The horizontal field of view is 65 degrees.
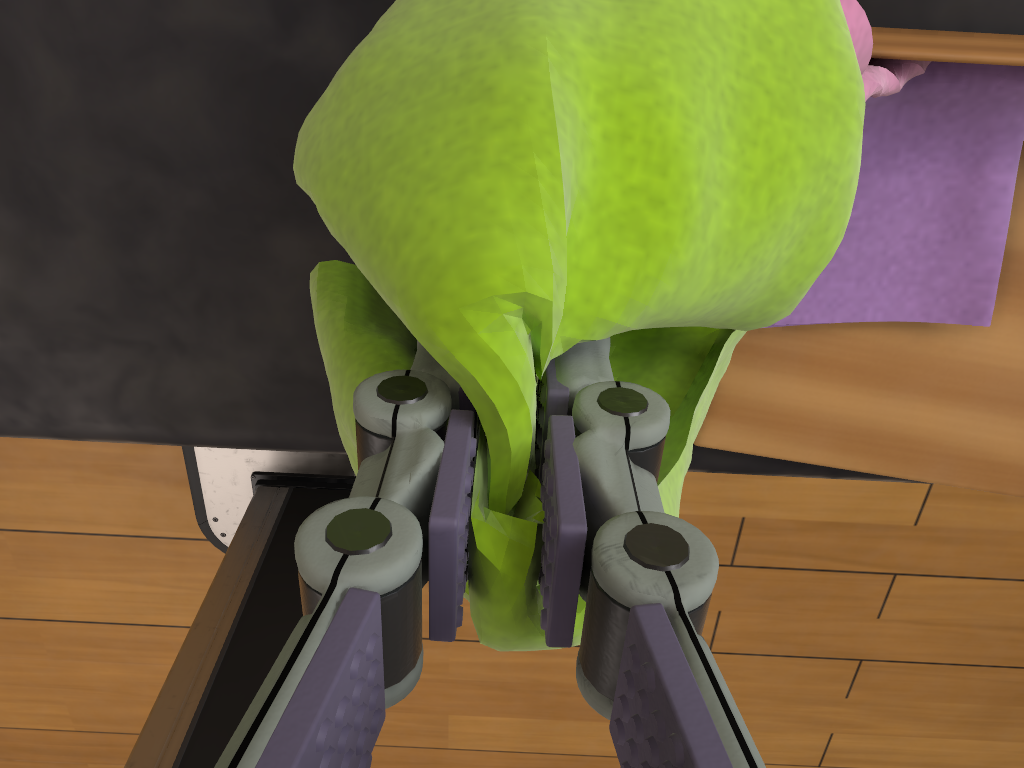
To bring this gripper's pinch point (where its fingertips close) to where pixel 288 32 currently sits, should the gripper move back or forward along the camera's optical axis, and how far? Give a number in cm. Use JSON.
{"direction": "forward", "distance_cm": 16.5}

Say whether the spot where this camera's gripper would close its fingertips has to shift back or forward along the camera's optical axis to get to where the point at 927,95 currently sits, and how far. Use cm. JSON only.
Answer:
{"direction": "forward", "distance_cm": 15.3}

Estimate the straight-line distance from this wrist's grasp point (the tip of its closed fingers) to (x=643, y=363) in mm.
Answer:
59

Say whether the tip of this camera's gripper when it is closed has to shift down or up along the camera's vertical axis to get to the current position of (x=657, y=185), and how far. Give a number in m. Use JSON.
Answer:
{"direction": "up", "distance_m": 0.037}

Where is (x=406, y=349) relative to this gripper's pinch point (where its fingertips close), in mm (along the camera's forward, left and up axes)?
(55, 25, 13)

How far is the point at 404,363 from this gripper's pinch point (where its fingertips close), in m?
0.054

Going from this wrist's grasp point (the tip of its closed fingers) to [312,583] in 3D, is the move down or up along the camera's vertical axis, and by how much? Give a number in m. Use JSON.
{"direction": "down", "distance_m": 0.017}

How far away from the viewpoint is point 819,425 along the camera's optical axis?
0.380 metres

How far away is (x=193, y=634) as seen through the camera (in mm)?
879

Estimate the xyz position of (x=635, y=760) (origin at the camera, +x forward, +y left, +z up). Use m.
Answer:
(0.088, -0.014, -0.041)

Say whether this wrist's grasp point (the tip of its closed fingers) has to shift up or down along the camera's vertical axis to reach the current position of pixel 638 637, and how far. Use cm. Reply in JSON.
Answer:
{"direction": "down", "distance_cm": 2.2}

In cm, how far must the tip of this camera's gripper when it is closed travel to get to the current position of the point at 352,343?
7.0

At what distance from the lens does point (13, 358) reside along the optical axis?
0.381 m

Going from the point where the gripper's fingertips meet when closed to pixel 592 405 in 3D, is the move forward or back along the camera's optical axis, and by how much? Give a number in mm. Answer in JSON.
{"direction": "back", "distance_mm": 19}

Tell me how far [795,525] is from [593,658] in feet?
4.850

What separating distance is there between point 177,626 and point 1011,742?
5.981ft

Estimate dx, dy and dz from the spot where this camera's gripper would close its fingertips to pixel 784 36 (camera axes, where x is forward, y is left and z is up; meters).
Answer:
(0.003, -0.049, 0.067)

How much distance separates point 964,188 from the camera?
315mm

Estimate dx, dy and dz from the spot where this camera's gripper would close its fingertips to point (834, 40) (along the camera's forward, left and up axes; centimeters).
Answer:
(0.7, -6.0, 6.8)

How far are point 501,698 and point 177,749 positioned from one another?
3.505 feet
